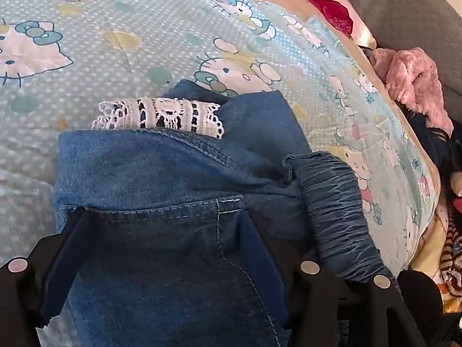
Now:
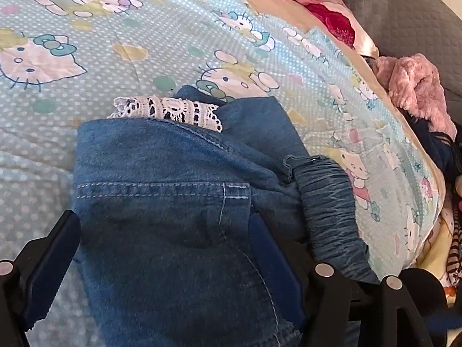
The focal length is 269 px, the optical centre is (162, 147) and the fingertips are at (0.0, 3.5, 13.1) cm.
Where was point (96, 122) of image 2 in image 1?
[78, 134]
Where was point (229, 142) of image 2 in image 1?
[228, 149]
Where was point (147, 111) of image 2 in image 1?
[136, 118]
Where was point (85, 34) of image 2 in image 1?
[72, 19]
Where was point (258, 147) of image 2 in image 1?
[259, 150]
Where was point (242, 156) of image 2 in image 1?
[240, 166]
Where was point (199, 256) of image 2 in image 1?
[195, 284]
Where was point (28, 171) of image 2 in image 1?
[6, 184]
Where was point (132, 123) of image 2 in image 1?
[118, 137]
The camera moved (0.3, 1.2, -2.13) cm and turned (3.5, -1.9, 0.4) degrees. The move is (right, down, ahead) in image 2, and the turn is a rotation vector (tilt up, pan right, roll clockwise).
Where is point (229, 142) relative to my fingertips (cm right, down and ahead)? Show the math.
Same point in image 1: (228, 149)
Lens distortion: small
With the camera's turn undone = (228, 149) rotated by (-3.5, 1.9, -0.4) degrees = (238, 165)
Disparity in y = 165 - 142 = 23 px
Pixels from centre = 165 - 147 = 18 px
Depth = (focal length · move down - pixels from centre · move ahead) / disparity = (269 · 1.2 - 18 · (-2.13)) / 23 = (322.8 - (-38.34)) / 23 = 361.14 / 23 = 15.7 cm
Right of the camera = (x - centre x) · depth / focal length = (229 - 162) · 15.7 / 269 = 3.9 cm
Down from the camera = (y - centre y) · depth / focal length = (142 - 147) · 15.7 / 269 = -0.3 cm
Offset = (right, down, depth) - fingertips = (3.9, -0.3, 15.7) - (0.0, 3.5, 13.1) = (3.9, -3.8, 2.6) cm
Between the fingers? no
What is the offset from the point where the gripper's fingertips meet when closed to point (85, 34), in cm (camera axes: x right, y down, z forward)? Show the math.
Same point in image 1: (72, 19)
Lens distortion: too large to triangulate
Depth ≈ 23.7 cm
Right of the camera ≈ -7.5 cm
Down from the camera ≈ -11.0 cm
Offset = (right, down, depth) - fingertips = (-7.5, -11.0, 23.7) - (0.0, 3.5, 13.1) = (-7.5, -14.5, 10.6) cm
Between the fingers? no
